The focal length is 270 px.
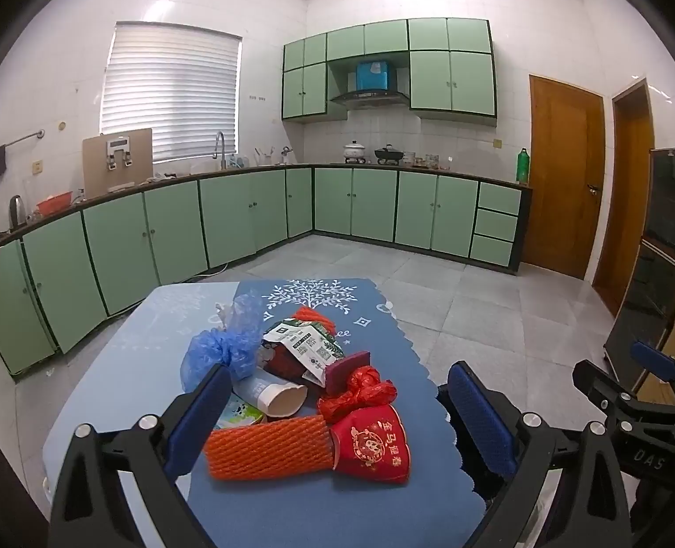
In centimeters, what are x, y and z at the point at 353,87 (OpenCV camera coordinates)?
(17.3, -214.4, 255.3)

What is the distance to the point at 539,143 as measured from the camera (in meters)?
1.795

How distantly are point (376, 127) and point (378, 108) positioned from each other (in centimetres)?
23.0

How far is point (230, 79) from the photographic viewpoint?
78.79 inches

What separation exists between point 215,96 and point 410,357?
270.4 cm

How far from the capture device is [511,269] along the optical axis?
6.393 feet

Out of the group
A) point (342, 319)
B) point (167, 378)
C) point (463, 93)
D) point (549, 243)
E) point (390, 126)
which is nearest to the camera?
point (167, 378)

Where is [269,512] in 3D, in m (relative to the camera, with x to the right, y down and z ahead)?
(-0.067, 0.230, 0.178)

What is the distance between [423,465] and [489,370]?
3.247ft

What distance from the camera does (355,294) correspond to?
59.5 centimetres

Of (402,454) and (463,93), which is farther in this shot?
(463,93)

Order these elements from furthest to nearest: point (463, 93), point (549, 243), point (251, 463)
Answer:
point (549, 243), point (463, 93), point (251, 463)

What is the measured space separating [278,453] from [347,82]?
3.362 m

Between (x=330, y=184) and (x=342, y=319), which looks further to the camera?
(x=330, y=184)

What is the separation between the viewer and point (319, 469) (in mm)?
220

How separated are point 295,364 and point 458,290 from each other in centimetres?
163.4

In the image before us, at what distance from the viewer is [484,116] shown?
1.722 meters

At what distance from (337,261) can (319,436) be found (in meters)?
1.976

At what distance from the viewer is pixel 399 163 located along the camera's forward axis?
243.7cm

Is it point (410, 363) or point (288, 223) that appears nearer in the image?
point (410, 363)

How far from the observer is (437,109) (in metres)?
1.894

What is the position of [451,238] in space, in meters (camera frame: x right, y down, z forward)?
(0.983, -0.313, 2.168)

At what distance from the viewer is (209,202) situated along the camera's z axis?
1.744 m
